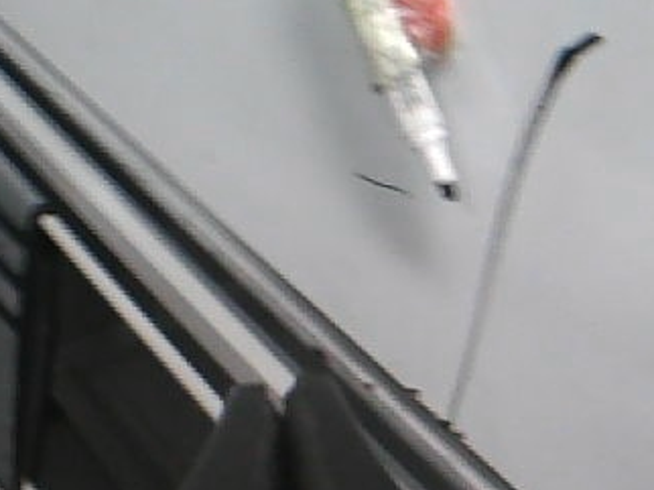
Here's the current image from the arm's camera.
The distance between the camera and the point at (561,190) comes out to 32 centimetres.
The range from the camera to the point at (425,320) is 38 centimetres.
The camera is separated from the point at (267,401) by 11 centimetres.
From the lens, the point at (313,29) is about 38 centimetres away.
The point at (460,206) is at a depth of 35 centimetres.
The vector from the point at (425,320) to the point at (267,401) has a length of 28 centimetres.
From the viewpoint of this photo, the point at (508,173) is 33 centimetres away.
